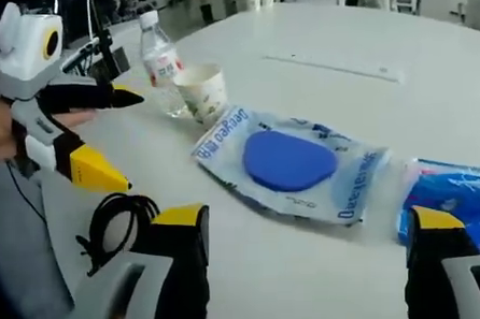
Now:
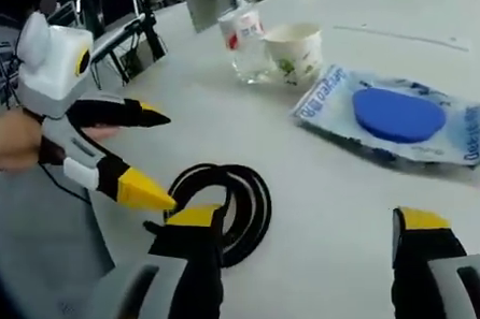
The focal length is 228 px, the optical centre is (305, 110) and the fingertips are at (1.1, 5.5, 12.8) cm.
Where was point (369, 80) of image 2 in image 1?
[269, 121]
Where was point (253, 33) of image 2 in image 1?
[169, 72]
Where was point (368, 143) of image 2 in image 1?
[242, 190]
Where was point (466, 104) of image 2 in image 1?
[366, 150]
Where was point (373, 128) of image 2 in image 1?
[254, 174]
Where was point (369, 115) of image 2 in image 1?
[254, 160]
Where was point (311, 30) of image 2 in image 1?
[212, 73]
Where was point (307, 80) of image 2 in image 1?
[211, 119]
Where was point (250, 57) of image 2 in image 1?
[168, 94]
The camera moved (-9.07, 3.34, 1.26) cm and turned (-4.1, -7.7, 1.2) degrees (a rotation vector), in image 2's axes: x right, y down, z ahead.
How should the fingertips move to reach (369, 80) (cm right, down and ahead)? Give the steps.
In image 1: (269, 121)
Lens distortion: small
Corrected for the turn = (269, 121) rotated by (4.1, 7.7, -1.2) degrees = (300, 105)
Parallax in x = 300 - 369 = -69 px
Pixels from centre = 300 - 305 = -5 px
Depth = (focal length * move right - pixels from centre * move ahead) / parallax = (228 * (-9.07) - (-5) * 1.26) / (-69) = (-2067.96 - (-6.3)) / (-69) = -2061.66 / (-69) = 29.9 cm
Right of the camera: about 8.7 cm
Down from the camera: about -4.2 cm
Offset = (right, down, depth) - fingertips = (8.7, -4.2, 29.9) - (1.1, 5.5, 12.8) = (7.6, -9.7, 17.1) cm
If I closed now, would that point be between the fingertips? no
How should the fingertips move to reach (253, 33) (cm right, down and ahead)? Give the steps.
In image 1: (169, 72)
Lens distortion: too large to triangulate
Estimated depth: about 30.3 cm
Right of the camera: about -7.3 cm
Down from the camera: about -10.9 cm
Offset = (right, down, depth) - fingertips = (-7.3, -10.9, 30.3) - (1.1, 5.5, 12.8) = (-8.4, -16.4, 17.5) cm
If I closed now, would that point be between the fingertips? no
